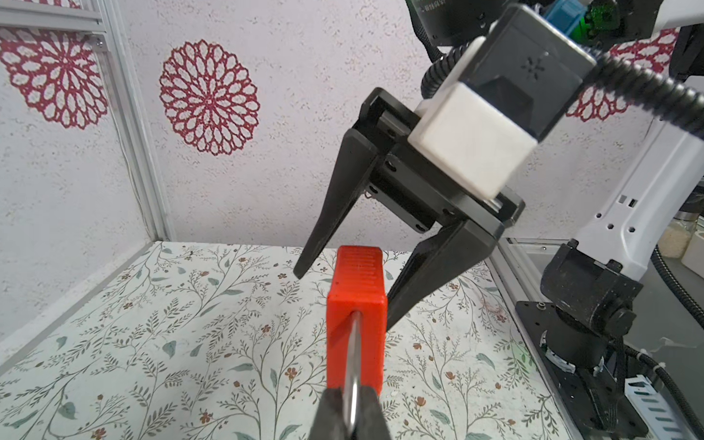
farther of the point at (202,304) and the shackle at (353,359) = point at (202,304)
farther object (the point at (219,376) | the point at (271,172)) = point at (271,172)
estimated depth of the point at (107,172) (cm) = 64.4
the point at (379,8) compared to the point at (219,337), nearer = point at (219,337)
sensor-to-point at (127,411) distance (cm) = 38.0
